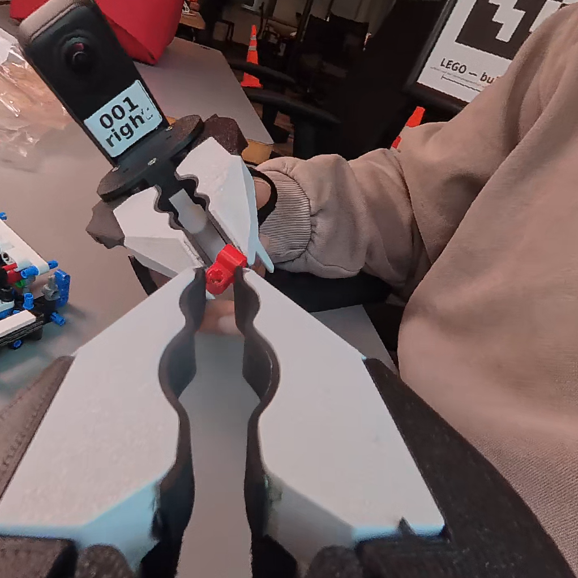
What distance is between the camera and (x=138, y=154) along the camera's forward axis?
0.264 meters

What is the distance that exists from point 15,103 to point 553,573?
21.51 inches

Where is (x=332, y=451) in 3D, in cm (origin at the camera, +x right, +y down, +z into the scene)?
(0.6, 2.7, 7.6)

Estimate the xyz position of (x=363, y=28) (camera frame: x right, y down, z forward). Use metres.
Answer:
(0.579, -2.255, 4.282)

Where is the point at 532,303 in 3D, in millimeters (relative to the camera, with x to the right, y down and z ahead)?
(127, 10, 269)

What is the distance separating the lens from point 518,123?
370 mm

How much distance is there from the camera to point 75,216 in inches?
15.00

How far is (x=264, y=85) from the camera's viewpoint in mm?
1583

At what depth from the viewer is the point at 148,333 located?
9.8 cm

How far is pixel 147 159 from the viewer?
24.9cm

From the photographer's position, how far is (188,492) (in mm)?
73

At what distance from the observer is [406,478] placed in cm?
7.3

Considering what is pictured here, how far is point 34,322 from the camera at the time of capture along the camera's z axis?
225 mm
